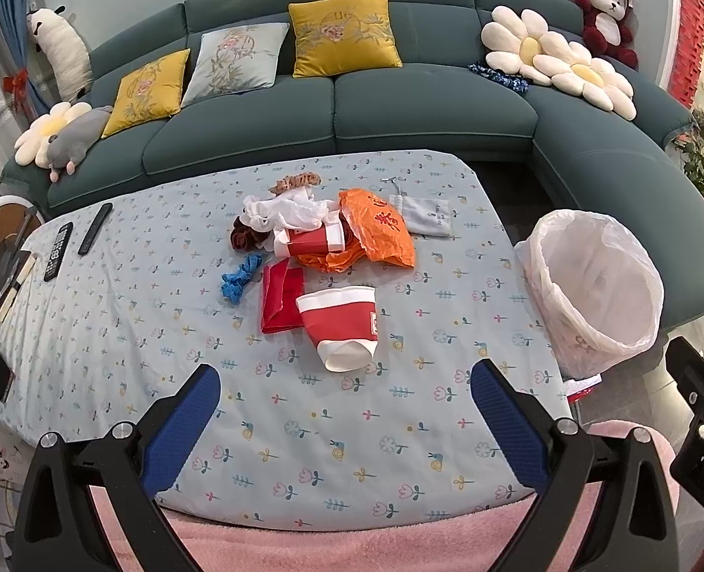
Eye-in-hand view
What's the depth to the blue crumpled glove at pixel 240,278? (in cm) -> 38.8
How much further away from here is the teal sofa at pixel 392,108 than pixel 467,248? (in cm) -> 41.8
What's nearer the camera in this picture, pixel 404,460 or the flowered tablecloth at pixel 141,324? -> pixel 404,460
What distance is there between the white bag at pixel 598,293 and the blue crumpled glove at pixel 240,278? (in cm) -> 60.1
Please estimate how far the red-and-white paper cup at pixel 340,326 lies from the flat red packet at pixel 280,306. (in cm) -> 7.1
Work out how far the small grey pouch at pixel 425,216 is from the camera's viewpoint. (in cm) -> 43.1
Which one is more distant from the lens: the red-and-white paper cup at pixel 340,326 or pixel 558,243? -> pixel 558,243
